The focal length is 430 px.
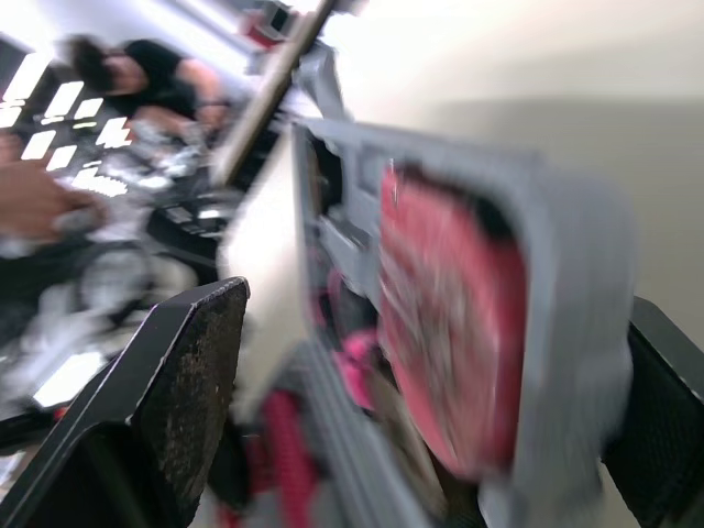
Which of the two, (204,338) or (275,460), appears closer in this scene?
(204,338)

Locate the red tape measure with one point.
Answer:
[440,331]

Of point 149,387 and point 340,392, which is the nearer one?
point 149,387

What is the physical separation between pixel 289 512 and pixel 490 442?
0.182m

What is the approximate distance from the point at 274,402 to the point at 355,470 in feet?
0.328

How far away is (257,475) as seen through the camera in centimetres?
25.0

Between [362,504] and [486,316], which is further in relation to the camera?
[362,504]

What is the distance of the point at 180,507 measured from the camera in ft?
0.212

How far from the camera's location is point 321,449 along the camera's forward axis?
0.214m

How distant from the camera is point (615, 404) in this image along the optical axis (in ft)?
0.209

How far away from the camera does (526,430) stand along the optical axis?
6.2cm

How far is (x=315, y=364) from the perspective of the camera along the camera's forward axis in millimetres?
260

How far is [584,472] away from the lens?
0.065 metres

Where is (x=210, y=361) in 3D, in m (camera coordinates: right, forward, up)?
(-0.025, 0.075, -0.017)

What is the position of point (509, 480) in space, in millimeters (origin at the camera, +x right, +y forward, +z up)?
(25, 66, -33)

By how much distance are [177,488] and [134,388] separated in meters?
0.018

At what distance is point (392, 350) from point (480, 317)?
0.046m

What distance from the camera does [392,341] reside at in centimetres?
10.8
